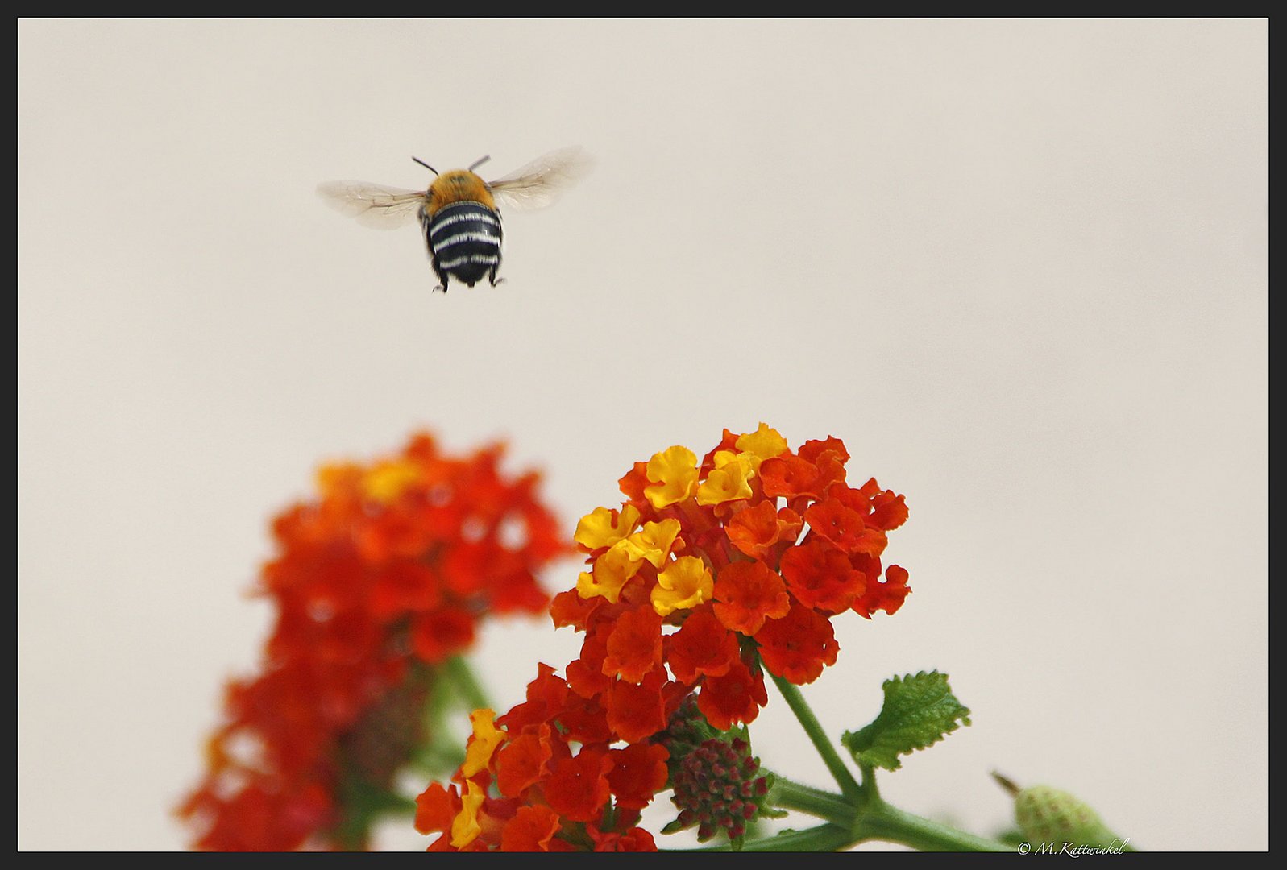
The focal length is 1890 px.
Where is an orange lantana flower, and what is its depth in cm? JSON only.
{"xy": [368, 643], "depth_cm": 19.5}
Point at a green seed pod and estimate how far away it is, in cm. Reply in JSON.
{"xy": [1060, 818], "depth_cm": 15.3}
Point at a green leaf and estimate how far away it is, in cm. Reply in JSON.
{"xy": [907, 719], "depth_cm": 14.6}
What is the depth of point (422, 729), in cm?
19.8
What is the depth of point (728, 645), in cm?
13.9
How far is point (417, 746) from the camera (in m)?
0.197
